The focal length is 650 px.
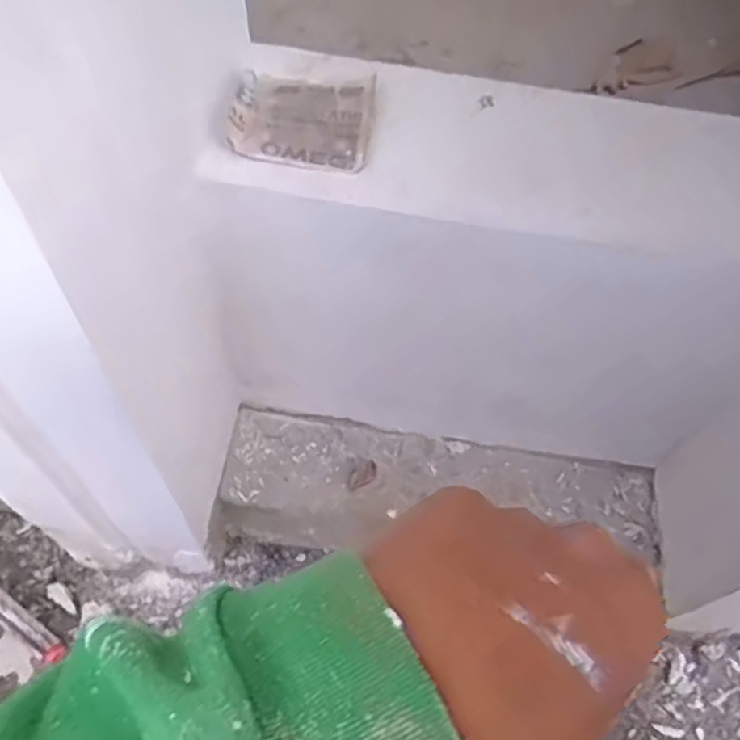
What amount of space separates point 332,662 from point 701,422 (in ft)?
2.345

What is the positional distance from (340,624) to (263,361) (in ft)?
2.168

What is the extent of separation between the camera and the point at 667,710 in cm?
79.9

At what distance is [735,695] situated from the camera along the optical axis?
2.624 feet

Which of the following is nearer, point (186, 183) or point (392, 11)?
point (186, 183)

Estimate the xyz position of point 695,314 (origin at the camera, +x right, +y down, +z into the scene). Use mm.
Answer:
(294, -50, 582)

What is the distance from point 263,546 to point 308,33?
0.911 meters

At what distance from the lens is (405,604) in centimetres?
13.4

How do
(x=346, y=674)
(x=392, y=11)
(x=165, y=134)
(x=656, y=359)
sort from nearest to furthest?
(x=346, y=674), (x=165, y=134), (x=656, y=359), (x=392, y=11)

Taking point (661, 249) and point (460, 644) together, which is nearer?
point (460, 644)

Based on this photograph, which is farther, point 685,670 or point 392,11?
point 392,11

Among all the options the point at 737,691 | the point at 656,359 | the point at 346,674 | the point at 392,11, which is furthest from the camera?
the point at 392,11

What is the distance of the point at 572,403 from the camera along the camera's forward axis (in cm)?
78.5

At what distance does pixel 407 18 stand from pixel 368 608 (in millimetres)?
1384

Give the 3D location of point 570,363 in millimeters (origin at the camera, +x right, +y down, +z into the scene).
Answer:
(228, -7, 732)

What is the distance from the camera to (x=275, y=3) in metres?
1.370

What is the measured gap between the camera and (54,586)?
3.083 ft

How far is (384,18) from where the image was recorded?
1320 millimetres

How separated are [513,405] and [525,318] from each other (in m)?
0.161

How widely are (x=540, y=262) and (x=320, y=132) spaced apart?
233mm

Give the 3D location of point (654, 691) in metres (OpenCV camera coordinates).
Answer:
(0.357, 0.403, 0.809)

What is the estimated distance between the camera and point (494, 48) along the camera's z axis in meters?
1.199

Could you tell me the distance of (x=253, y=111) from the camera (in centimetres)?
58.0
